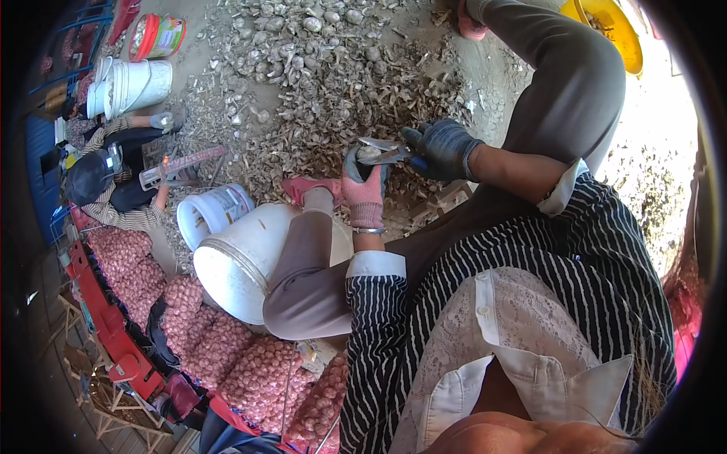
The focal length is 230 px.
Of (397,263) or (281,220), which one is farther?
(281,220)

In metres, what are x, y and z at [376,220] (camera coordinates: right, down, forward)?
(0.029, -0.007, 0.394)

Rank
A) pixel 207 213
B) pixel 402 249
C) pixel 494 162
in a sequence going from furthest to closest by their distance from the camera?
pixel 207 213 → pixel 402 249 → pixel 494 162

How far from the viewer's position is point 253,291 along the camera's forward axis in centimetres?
77.8

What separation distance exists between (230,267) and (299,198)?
385 millimetres

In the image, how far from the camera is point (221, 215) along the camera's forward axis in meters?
0.701

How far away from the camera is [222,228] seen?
0.677 meters

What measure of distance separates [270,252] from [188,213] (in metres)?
0.464

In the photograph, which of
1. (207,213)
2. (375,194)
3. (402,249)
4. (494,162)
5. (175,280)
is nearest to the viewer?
(494,162)

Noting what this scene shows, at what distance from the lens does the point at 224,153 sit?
79.3 centimetres

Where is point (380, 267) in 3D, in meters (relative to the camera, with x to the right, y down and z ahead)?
(0.037, 0.072, 0.388)

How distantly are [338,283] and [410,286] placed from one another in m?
0.156

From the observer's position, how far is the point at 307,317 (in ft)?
1.460

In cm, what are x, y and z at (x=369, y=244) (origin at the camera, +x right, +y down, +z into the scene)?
(1.8, 3.4, 39.9)

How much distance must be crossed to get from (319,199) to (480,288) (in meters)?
0.520

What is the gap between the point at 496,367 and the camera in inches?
5.85

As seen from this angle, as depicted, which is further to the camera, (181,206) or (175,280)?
(175,280)

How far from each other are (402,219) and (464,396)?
62.6cm

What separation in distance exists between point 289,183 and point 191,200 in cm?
38.0

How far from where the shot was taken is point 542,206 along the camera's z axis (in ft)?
0.826

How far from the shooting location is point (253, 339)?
4.418 feet

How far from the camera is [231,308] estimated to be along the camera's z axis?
0.664 metres
